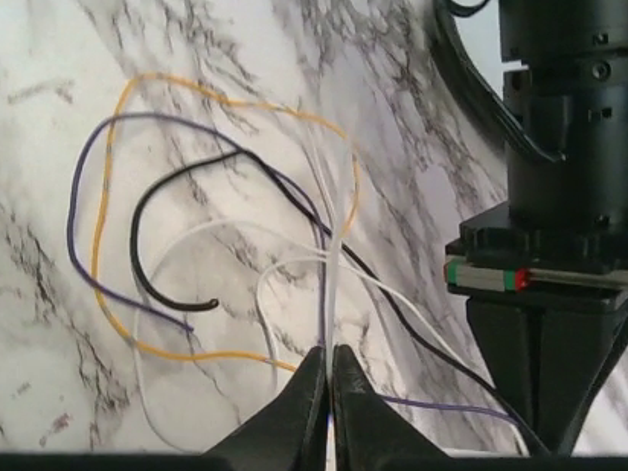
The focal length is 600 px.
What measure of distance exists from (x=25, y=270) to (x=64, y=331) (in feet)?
0.07

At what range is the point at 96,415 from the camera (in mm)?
185

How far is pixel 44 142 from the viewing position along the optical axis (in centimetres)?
21.9

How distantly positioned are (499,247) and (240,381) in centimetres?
10.8

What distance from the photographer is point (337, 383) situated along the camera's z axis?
0.381 ft

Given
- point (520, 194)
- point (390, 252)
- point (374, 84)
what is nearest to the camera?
point (520, 194)

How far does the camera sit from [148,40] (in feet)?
0.91

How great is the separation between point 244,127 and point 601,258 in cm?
17.4

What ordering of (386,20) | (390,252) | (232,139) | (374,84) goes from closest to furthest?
(232,139) → (390,252) → (374,84) → (386,20)

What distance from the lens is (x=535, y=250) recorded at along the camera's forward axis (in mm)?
203

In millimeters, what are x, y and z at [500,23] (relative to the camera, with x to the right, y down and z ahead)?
(67, -76, 218)

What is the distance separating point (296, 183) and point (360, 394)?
0.20 m

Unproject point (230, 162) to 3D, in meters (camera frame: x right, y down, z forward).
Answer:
(-0.037, -0.032, 0.276)

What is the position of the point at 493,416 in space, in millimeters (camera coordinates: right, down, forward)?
(100, 101, 321)

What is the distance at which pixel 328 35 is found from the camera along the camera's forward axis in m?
0.39

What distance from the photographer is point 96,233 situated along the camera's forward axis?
0.21m

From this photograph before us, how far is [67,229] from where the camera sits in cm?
20.9

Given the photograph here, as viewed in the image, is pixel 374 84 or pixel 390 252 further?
pixel 374 84

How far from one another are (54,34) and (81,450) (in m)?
0.16

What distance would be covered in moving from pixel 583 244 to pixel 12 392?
0.18 m

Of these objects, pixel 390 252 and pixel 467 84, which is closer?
pixel 390 252

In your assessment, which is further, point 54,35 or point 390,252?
point 390,252

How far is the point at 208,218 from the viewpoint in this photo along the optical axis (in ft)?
0.83
